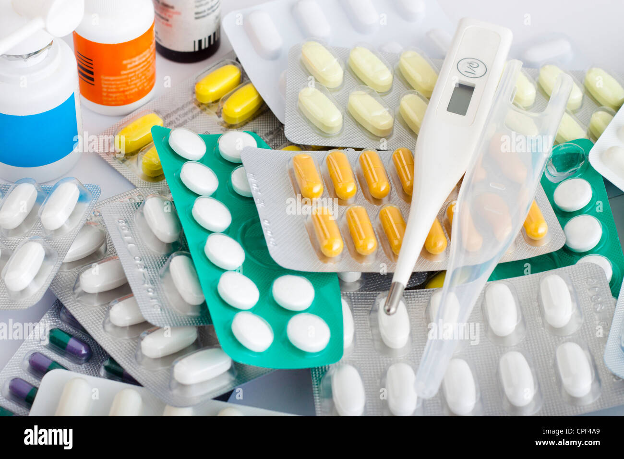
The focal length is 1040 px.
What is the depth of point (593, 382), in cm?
34.8
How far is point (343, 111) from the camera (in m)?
0.416
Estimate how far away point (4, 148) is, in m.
0.382
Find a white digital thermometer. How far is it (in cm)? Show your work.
Position in the image: (449, 132)
Endpoints: (387, 312), (486, 25)
Size in the image = √((486 - 387)² + (312 - 25)²) = 304 px
True size ≈ 11.3 cm
Depth = focal length × true size / size in the image = 1040 × 11.3 / 304 = 38.7 cm
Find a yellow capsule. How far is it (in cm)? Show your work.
Position in the image: (361, 230)
Endpoints: (353, 205), (368, 254)
Size in the image = √((368 - 353)² + (254 - 205)²) = 51 px
True size ≈ 1.8 cm
Depth = focal length × true size / size in the image = 1040 × 1.8 / 51 = 36.7 cm
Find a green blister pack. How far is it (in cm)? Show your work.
Position in the image: (251, 267)
Endpoints: (157, 126), (312, 366)
Size in the image = √((312 - 157)² + (366 - 126)²) = 286 px
True size ≈ 9.8 cm
Depth = focal length × true size / size in the image = 1040 × 9.8 / 286 = 35.6 cm
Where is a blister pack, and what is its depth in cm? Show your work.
Position in the image: (356, 210)
Endpoints: (254, 195), (561, 243)
Size in the image = √((561 - 254)² + (243 - 195)²) = 311 px
True size ≈ 11.1 cm
Depth = focal length × true size / size in the image = 1040 × 11.1 / 311 = 37.1 cm
